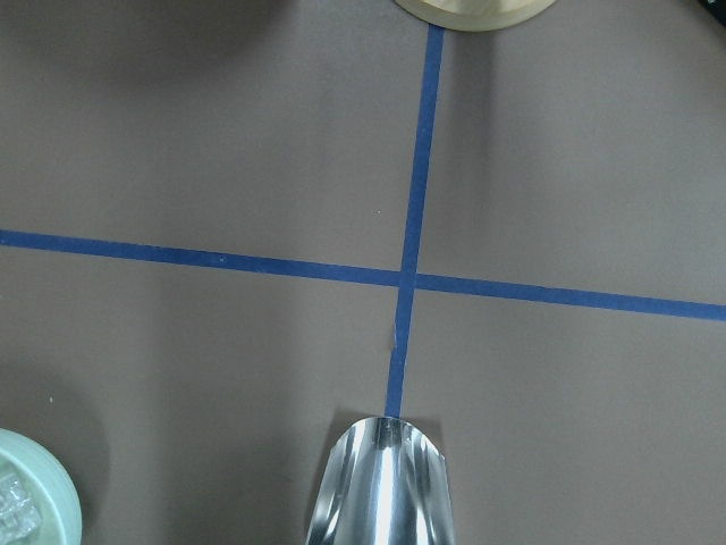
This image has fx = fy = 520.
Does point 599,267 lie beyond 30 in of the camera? Nope.
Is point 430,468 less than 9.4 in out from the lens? Nope.
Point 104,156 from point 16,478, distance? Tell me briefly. The distance separating point 104,156 and point 16,478 is roughly 8.4 in.
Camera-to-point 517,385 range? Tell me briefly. From the lens, point 517,385 is about 13.3 in away.
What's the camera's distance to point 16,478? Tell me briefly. The depth of point 16,478 is 13.2 in.
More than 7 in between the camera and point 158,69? Yep.
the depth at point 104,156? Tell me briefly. Along the camera's viewing axis, point 104,156 is 12.9 in out.
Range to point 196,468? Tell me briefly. The estimated depth of point 196,468 from the camera is 13.4 in.
